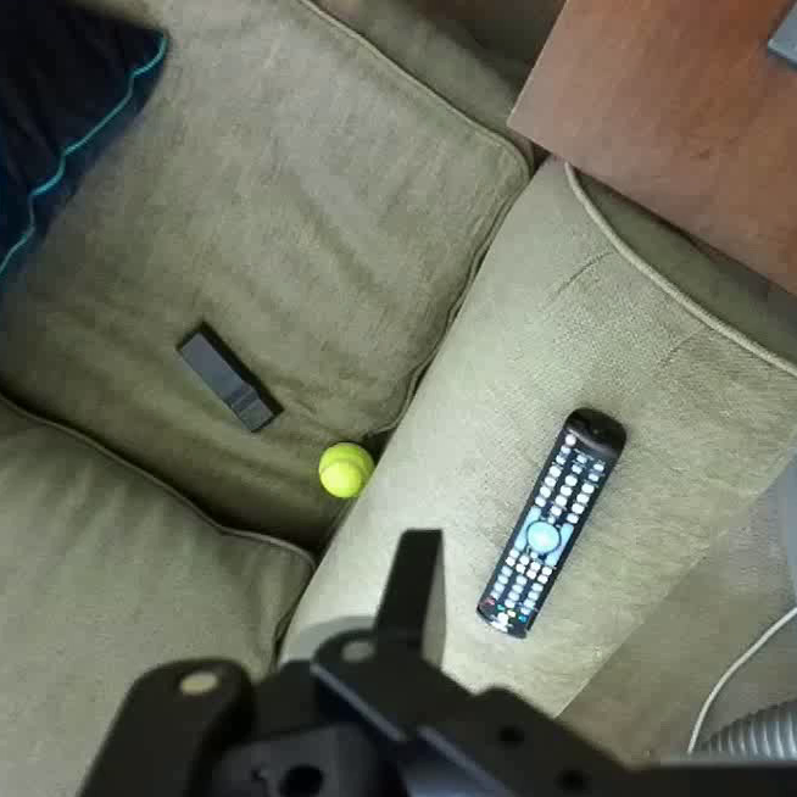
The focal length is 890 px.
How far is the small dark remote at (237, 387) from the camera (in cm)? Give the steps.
True size: about 12.5 cm
Opposite edges: (190, 336), (269, 422)
Size in pixels = sqrt((269 - 190)^2 + (422 - 336)^2) = 117 px
Distance = focal length * true size / size in pixels = 890 * 12.5 / 117 = 95.1 cm
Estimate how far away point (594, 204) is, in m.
0.728
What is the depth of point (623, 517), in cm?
70.6
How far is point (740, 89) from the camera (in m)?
0.679
